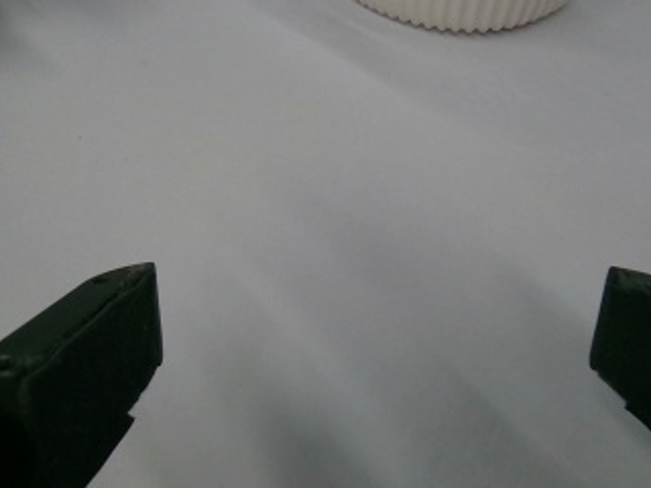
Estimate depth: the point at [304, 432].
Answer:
approx. 0.118 meters
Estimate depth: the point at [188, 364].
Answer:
approx. 0.132 meters
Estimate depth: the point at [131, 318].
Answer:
approx. 0.073 meters
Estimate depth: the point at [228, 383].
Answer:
approx. 0.128 meters
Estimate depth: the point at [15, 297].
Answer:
approx. 0.150 meters
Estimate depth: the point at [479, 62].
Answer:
approx. 0.214 meters
